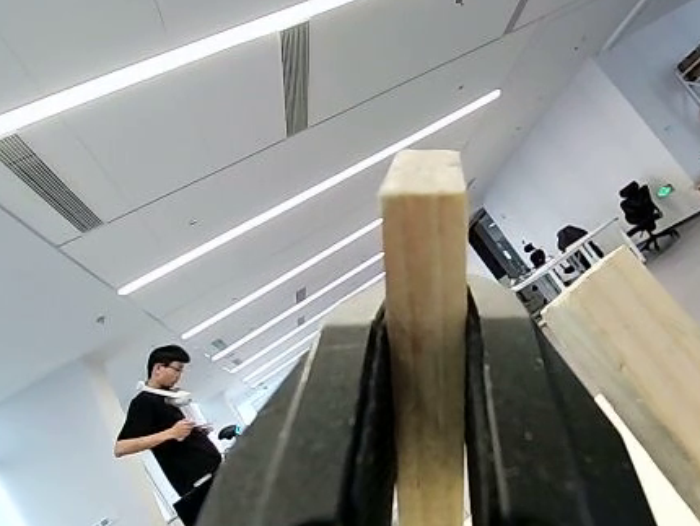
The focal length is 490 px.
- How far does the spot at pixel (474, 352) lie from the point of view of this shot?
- Approx. 7.3 cm.
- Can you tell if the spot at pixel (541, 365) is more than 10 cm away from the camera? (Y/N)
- N.
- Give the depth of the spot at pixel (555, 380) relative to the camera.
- Approx. 6.5 cm.
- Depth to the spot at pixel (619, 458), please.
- Approx. 5.6 cm.
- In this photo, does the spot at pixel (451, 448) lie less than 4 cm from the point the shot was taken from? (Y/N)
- N.
